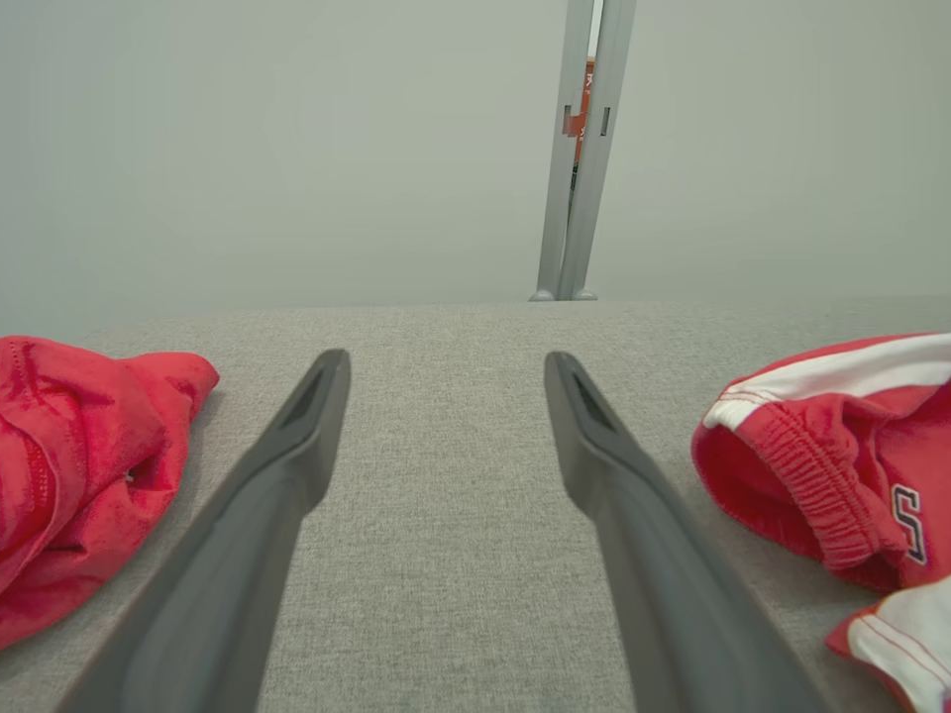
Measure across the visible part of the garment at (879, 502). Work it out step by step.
Physical size: about 12.1 cm
Edges: (879, 339), (879, 672)
Size in the image = 672 - 339 = 333 px
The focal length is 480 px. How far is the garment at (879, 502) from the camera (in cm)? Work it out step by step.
Depth = focal length * physical size / size in the image = 480 * 12.1 / 333 = 17.4 cm
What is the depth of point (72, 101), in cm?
58.8
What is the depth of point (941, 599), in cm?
14.4
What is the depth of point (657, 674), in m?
0.056
